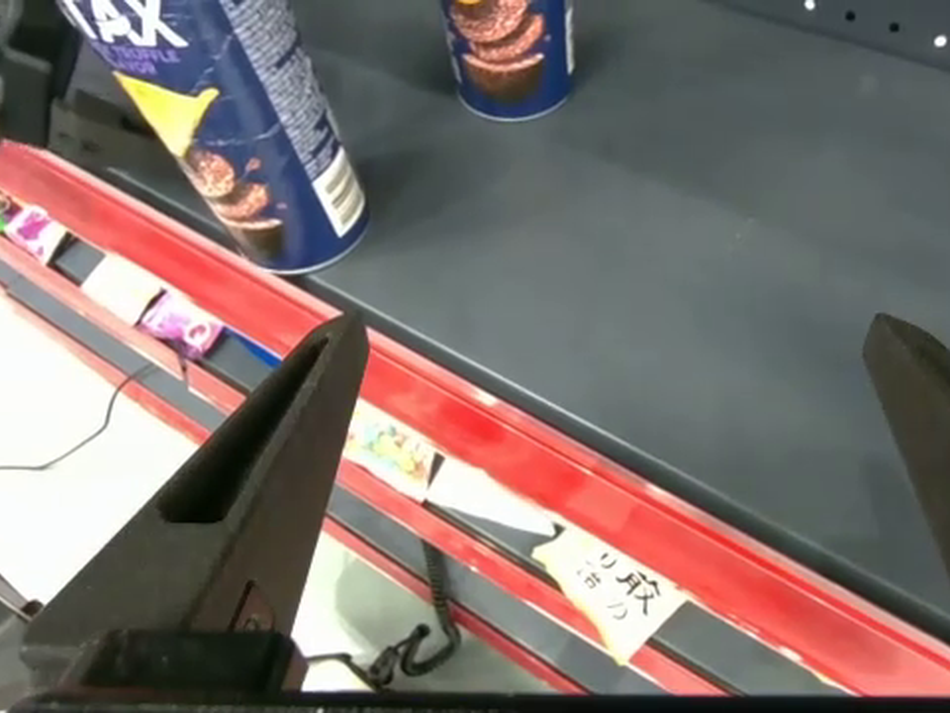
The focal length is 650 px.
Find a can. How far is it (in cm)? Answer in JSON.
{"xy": [206, 60], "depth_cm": 20.0}
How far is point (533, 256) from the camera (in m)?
0.297
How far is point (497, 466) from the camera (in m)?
0.270
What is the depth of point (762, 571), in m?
0.225
